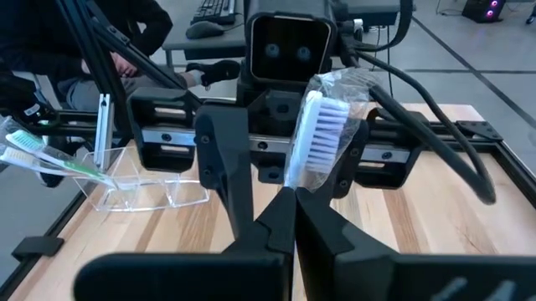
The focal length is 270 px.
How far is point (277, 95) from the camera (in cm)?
16.4
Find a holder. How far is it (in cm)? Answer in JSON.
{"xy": [153, 191], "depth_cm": 46.3}
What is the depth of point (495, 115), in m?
2.150
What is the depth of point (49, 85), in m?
1.204
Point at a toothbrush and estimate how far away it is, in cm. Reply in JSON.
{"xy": [327, 111], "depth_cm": 10.7}
